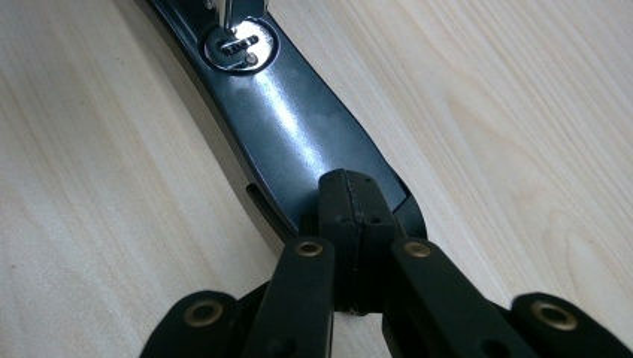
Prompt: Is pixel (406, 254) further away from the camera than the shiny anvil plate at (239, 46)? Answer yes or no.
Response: no

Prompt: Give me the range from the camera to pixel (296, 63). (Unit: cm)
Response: 12.3

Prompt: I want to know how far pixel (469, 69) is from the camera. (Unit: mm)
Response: 168

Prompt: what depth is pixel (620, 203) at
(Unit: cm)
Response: 16.9

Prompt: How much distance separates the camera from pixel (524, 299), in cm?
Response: 6.0

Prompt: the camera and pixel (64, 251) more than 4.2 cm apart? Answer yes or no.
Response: yes

